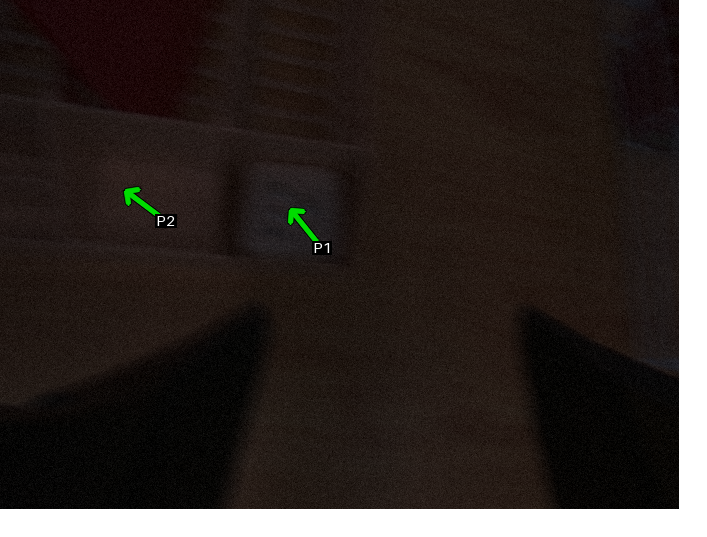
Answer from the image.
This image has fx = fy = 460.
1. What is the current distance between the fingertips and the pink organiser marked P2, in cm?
About 22.1 centimeters
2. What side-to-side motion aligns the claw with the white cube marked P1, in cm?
6.2 centimeters to the left
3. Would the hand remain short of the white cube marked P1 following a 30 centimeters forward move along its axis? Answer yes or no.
No
